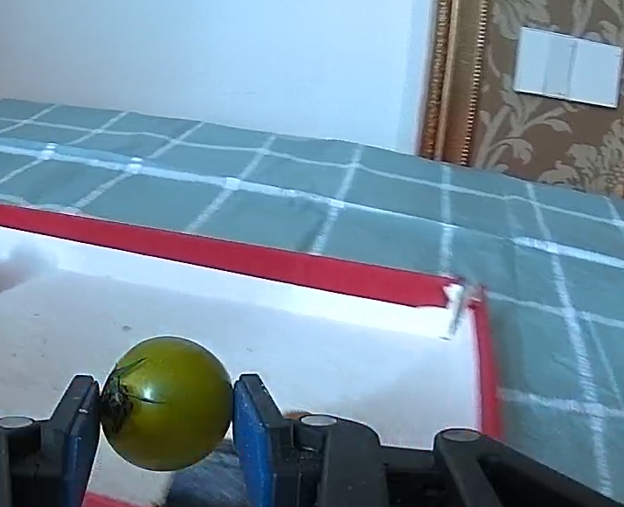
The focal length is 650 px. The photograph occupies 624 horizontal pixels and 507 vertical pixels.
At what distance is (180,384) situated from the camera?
128mm

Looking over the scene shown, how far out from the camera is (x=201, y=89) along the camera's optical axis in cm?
90.3

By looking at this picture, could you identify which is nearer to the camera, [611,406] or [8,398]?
[8,398]

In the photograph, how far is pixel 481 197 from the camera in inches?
22.91

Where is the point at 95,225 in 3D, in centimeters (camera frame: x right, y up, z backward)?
(-12.4, 1.6, -36.4)

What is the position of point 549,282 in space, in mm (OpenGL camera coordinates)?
(170, -21, -445)

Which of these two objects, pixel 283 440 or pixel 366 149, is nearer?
pixel 283 440

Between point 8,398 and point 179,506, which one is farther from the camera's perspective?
point 8,398

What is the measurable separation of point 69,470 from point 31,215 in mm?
313

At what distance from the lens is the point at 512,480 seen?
0.085 metres

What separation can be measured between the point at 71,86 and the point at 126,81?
83 millimetres

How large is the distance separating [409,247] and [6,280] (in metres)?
0.275

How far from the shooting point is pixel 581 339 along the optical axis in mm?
383

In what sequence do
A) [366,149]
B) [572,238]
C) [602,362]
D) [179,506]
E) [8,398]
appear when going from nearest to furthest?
1. [179,506]
2. [8,398]
3. [602,362]
4. [572,238]
5. [366,149]

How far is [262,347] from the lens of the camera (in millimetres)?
329

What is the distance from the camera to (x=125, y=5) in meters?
0.842

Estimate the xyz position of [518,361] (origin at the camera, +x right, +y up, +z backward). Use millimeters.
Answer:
(118, -60, -354)

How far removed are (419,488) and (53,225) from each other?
328 mm

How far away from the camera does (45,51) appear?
85.6cm

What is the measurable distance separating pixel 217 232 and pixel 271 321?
12.5 centimetres

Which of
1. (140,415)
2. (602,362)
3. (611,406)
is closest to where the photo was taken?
(140,415)

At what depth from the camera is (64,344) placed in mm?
304

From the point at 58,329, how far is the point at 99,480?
109mm
